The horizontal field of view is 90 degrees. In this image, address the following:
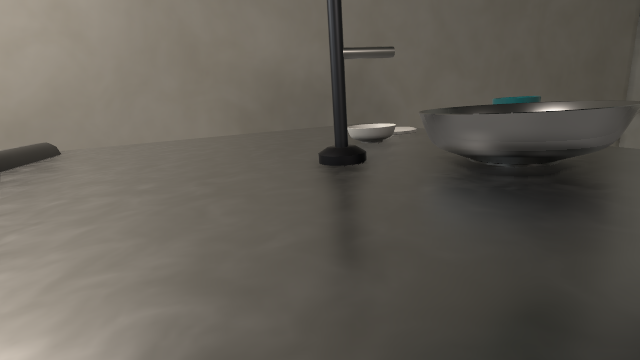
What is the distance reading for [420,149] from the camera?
2.426ft

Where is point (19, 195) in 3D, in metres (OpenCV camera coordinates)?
(-0.522, 0.027, 0.557)

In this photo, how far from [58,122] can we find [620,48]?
15.257ft

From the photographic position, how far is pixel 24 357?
0.17m

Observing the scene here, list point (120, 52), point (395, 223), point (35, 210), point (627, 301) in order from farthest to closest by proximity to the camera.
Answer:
point (120, 52)
point (35, 210)
point (395, 223)
point (627, 301)

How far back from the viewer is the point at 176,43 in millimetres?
1965

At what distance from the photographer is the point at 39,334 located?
0.19m

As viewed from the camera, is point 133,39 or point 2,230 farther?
point 133,39

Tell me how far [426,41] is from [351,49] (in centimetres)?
214.8

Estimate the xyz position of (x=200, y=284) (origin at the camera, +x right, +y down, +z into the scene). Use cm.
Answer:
(-8.6, 7.6, 23.2)

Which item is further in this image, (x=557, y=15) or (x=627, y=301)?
(x=557, y=15)

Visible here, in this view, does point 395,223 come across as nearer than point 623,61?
Yes

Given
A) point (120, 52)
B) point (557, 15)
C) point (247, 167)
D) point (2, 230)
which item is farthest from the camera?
point (557, 15)

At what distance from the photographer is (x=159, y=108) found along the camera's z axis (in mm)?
2011

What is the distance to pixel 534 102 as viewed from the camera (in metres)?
0.67

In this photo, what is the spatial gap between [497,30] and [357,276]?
10.069 ft

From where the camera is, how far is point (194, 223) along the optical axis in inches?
14.11

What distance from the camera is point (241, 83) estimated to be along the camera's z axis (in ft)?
6.97

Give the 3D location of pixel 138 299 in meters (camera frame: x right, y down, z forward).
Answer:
(-0.124, 0.082, 0.219)

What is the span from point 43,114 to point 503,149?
91.89 inches

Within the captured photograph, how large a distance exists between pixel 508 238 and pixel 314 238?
166mm

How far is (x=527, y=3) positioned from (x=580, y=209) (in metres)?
3.13

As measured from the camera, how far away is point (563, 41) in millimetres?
2845
